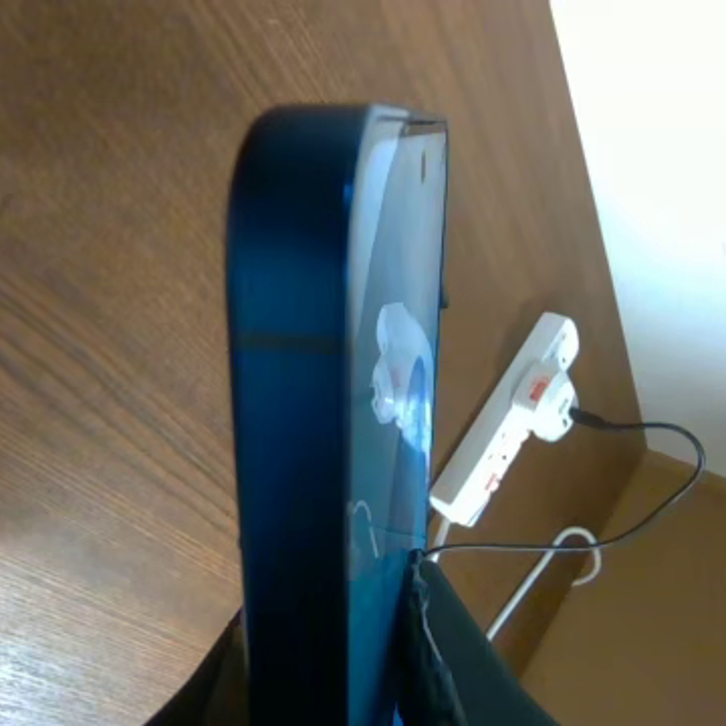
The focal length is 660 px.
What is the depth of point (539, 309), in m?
0.591
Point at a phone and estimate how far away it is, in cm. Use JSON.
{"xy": [339, 192], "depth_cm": 4.8}
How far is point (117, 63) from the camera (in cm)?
26.8
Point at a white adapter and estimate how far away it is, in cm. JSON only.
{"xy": [531, 400], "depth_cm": 54.4}
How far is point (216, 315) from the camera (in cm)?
34.1
